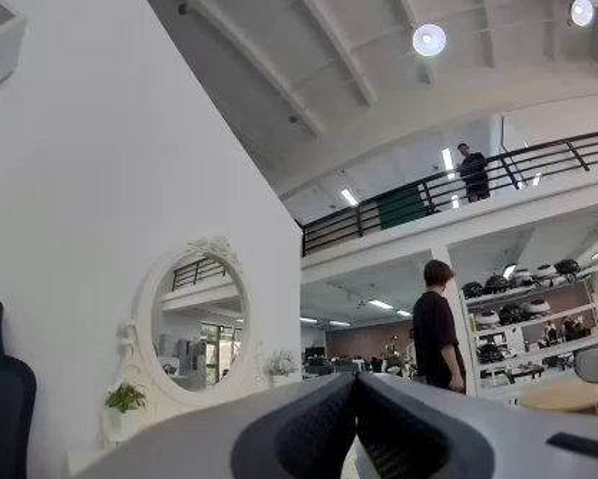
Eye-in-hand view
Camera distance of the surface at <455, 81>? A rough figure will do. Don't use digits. Two hundred eighty centimetres
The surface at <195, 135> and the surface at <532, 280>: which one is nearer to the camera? The surface at <195, 135>
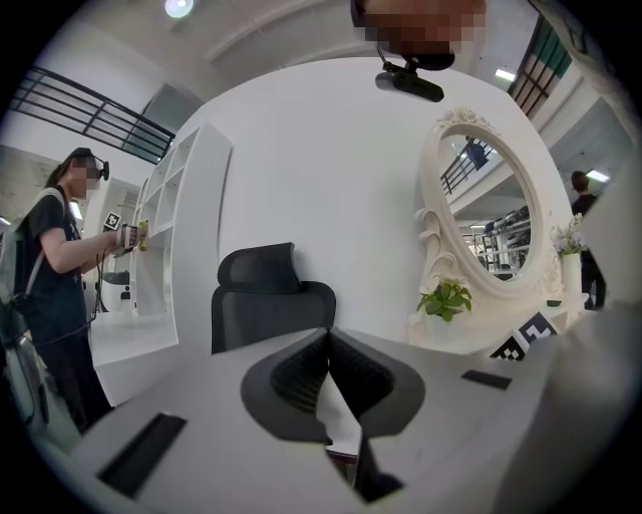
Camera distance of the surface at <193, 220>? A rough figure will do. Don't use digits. Fifty-seven centimetres
